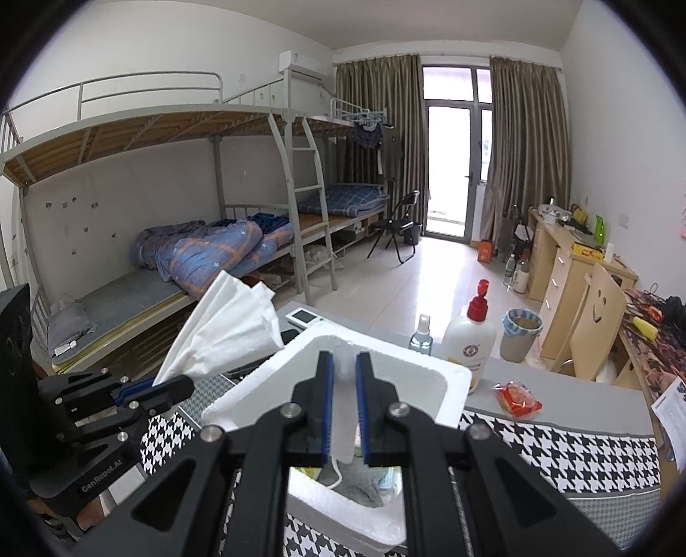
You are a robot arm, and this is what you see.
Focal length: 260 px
Say the depth of the red cap located at (477, 309).
Roughly 31 cm
The small spray bottle located at (422, 332) is how far from the tissue located at (232, 330)?
Roughly 29 cm
Can you see whether the small spray bottle located at (422, 332) or the box located at (257, 386) is farther from the camera?
The small spray bottle
What distance separates the red packet located at (517, 399) from the camera?
Roughly 32 cm
What depth would a depth sensor at the camera report for the white strip located at (344, 424)?
Roughly 12 cm
Compare the tissue located at (232, 330) with pixel (230, 256): which one is closer to the camera?
The tissue located at (232, 330)
How much distance lies between the box located at (257, 386) and the white strip located at (344, 424), point to point?
Roughly 12 cm
How much distance separates the camera from pixel (319, 124)?
Roughly 216 cm
